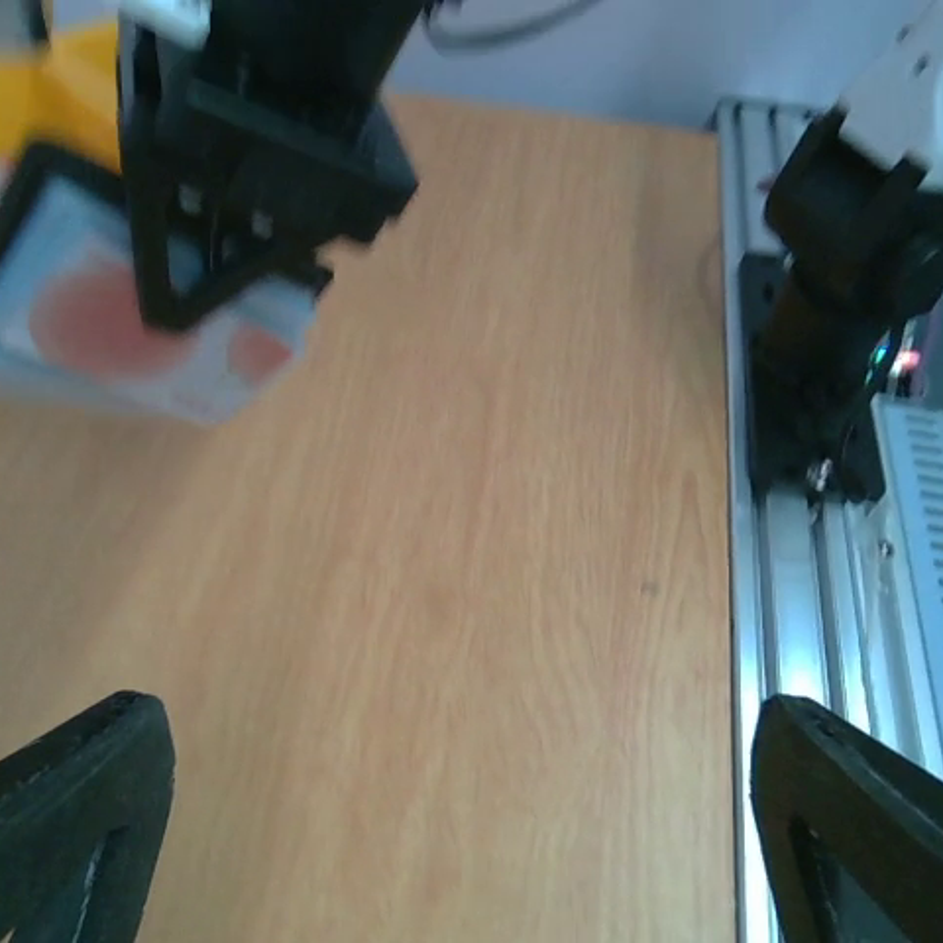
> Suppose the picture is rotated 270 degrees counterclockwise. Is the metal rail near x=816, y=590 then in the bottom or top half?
bottom
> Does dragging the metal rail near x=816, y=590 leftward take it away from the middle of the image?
no
